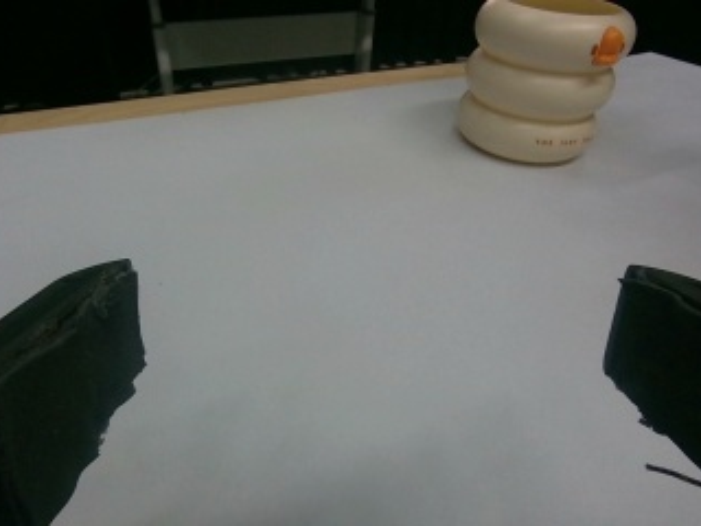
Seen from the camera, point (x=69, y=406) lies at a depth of 66 millimetres.
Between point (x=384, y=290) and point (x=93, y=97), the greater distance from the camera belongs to point (x=93, y=97).
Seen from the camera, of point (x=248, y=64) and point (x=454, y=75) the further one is point (x=248, y=64).
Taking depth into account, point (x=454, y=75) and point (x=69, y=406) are 584 millimetres apart.
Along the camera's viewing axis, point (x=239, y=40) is 1653 millimetres out.
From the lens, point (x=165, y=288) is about 225 millimetres away.
